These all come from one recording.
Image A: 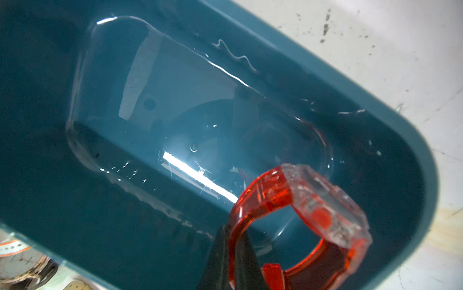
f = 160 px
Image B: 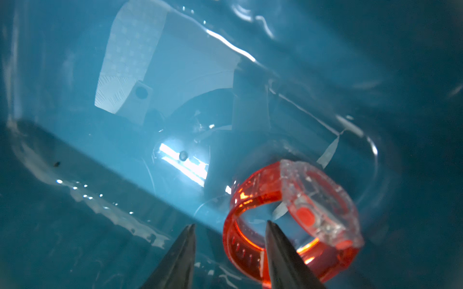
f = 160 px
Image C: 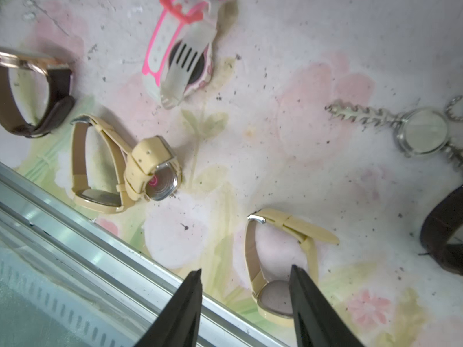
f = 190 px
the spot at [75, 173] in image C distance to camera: 15.9 centimetres.
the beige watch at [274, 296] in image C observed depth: 13.8 centimetres.
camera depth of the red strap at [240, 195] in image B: 8.8 centimetres.
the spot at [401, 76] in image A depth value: 11.6 centimetres.
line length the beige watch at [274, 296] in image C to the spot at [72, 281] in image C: 20.8 centimetres.
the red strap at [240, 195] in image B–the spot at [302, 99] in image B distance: 5.6 centimetres.
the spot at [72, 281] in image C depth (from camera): 21.2 centimetres.
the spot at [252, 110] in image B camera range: 8.7 centimetres.
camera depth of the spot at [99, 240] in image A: 11.8 centimetres.
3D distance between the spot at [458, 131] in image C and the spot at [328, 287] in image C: 12.5 centimetres.
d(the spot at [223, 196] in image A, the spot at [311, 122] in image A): 9.5 centimetres.
